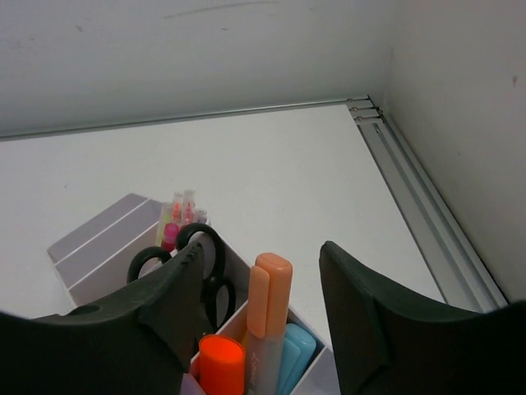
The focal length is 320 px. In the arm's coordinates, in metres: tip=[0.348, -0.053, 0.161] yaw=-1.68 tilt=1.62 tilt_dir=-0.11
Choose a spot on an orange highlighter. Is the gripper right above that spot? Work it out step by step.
Orange highlighter: pixel (271, 273)
Spot straight below the gripper: (266, 278)
Error right in the image: about 0.002 m
Error up in the image: about 0.001 m
Image right, in the arm's axes = (cos(yaw), sin(yaw)) = (cos(-1.68), sin(-1.68)) = (-0.109, -0.994)
Image up, in the arm's axes = (-sin(yaw), cos(yaw)) = (0.994, -0.109)
Move = error right * image right + error up * image up = 0.002 * (-0.109, -0.994) + 0.001 * (0.994, -0.109) = (0.001, -0.002) m
Goal = tip + move = (0.348, -0.053) + (0.001, -0.002) = (0.349, -0.055) m
Length of the move = sqrt(0.001^2 + (-0.002)^2) = 0.002 m
Lined up (within 0.02 m)? 0.002 < 0.02, so yes
